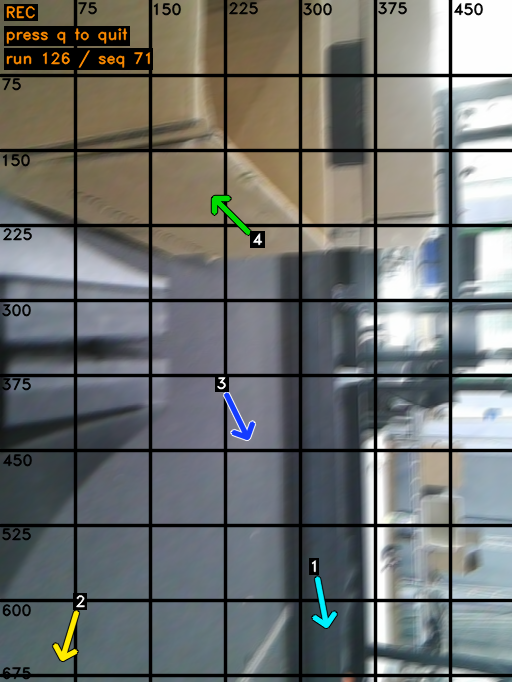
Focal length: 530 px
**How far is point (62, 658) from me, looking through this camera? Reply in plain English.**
From where the picture was taken, point (62, 658) is about 0.445 metres away.

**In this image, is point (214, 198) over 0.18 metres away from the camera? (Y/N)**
Y.

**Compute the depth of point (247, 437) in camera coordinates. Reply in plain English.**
The distance between the lens and point (247, 437) is 0.838 metres.

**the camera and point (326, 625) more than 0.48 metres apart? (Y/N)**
Y.

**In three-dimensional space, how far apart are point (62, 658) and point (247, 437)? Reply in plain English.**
Point (247, 437) lies at a distance from point (62, 658) of about 0.430 metres.

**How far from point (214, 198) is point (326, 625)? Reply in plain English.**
The distance from point (326, 625) to point (214, 198) is 0.878 metres.

